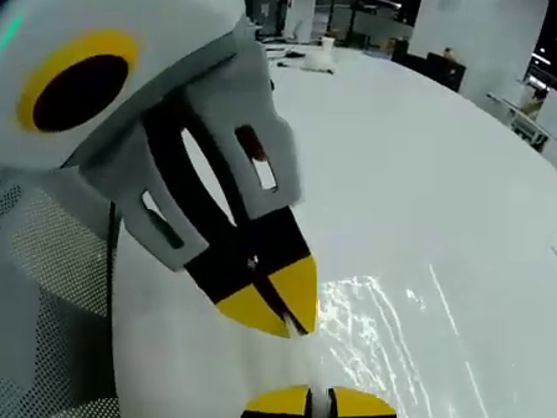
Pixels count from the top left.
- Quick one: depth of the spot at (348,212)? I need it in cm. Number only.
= 26.4
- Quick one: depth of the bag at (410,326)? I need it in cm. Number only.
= 17.0
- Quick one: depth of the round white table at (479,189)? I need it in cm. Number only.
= 33.0
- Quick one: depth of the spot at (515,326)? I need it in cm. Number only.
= 15.9
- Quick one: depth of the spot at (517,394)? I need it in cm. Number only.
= 10.8
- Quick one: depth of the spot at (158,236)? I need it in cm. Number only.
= 10.3
